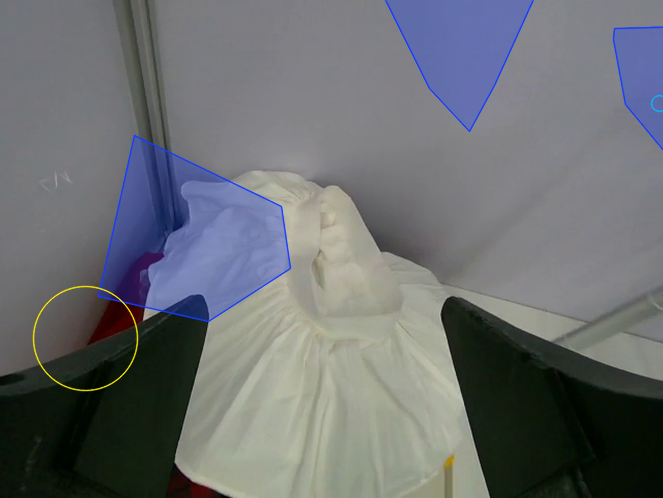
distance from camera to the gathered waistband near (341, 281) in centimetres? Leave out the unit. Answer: 48.2
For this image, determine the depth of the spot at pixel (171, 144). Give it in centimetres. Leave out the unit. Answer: 59.5
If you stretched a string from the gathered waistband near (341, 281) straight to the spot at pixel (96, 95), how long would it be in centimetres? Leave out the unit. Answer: 33.6
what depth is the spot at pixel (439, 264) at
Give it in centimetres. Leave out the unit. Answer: 73.0
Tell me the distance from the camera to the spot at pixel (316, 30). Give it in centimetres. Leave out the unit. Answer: 43.4
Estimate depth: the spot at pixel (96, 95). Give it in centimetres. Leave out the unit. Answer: 42.6
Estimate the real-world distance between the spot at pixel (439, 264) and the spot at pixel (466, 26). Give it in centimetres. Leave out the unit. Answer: 41.3
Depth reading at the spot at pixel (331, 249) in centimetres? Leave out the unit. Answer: 51.1
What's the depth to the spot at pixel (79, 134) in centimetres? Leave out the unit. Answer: 41.3
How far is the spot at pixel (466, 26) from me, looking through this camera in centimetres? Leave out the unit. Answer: 40.7
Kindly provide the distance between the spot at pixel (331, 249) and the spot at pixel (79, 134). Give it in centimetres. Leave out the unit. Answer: 30.3
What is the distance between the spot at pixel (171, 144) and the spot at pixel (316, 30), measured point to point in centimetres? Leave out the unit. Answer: 28.5
